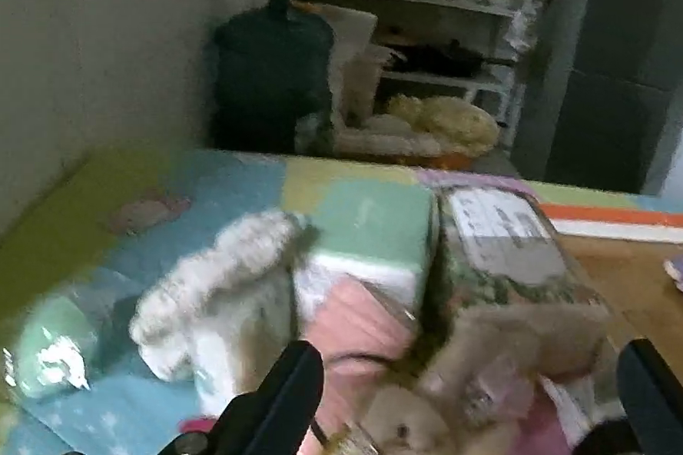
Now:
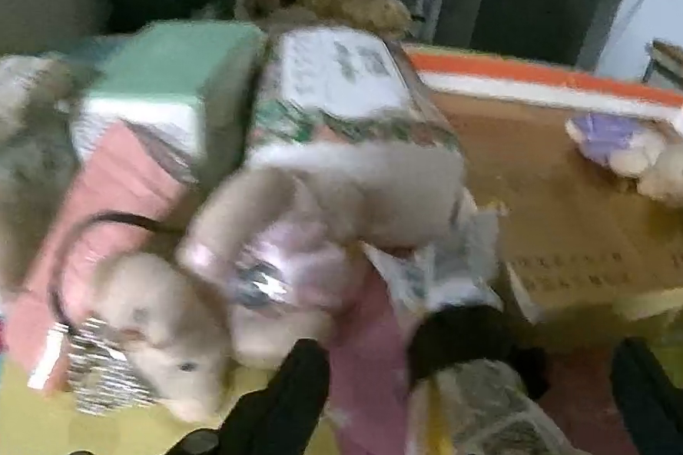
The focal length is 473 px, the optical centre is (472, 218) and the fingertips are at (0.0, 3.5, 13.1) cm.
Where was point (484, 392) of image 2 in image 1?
out of view
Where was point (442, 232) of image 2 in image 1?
[587, 364]
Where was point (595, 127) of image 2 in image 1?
out of view
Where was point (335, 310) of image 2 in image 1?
[522, 422]
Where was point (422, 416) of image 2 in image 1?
out of view
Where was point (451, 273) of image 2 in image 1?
[608, 397]
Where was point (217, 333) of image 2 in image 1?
[450, 441]
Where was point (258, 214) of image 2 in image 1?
[480, 358]
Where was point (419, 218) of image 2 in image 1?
[571, 353]
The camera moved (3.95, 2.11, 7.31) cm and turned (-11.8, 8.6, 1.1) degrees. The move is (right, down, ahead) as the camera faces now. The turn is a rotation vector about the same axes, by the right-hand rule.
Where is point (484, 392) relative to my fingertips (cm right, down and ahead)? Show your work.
Same point in image 1: out of view, so can't triangulate
Depth by eye: about 11.9 cm
Right of the camera: about 0.3 cm
Down from the camera: about 4.6 cm
From the fingertips = (right, down, depth) - fingertips = (0.3, 4.6, 11.9) - (0.0, 3.5, 13.1) = (0.3, 1.1, -1.2) cm
Between the fingers? yes
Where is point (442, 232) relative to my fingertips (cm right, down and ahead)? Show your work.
Same point in image 1: (587, 364)
Lens distortion: too large to triangulate
Depth by eye: about 20.7 cm
Right of the camera = (x - centre x) * depth / focal length = (442 - 472) * 20.7 / 473 = -1.3 cm
Down from the camera = (y - centre y) * depth / focal length = (232 - 218) * 20.7 / 473 = 0.6 cm
From the fingertips = (right, down, depth) - fingertips = (-1.3, 0.6, 20.7) - (0.0, 3.5, 13.1) = (-1.3, -2.9, 7.6) cm
Between the fingers? no
